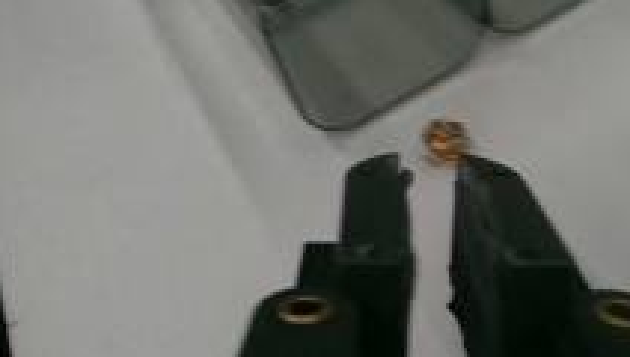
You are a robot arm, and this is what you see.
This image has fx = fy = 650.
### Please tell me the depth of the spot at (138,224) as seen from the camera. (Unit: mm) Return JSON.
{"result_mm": 191}

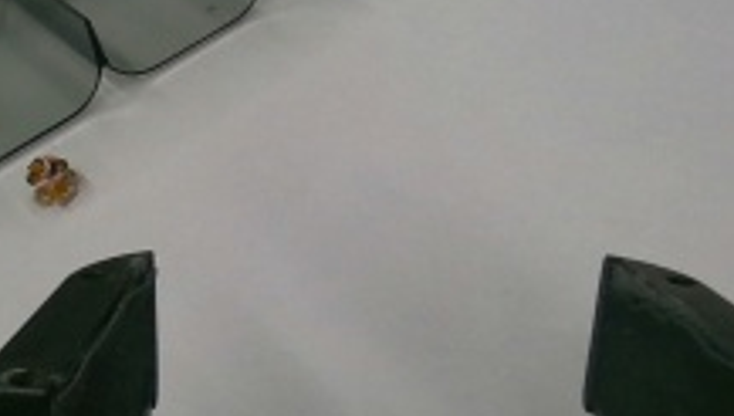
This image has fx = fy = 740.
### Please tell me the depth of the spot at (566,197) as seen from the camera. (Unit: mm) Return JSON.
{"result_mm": 177}

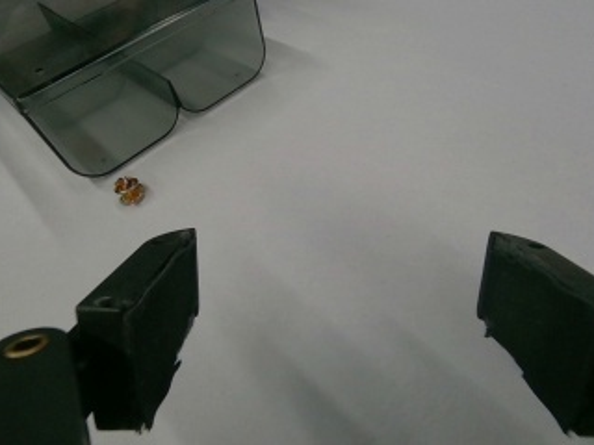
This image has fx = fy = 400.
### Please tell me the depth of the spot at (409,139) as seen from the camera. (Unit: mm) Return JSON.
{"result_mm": 183}

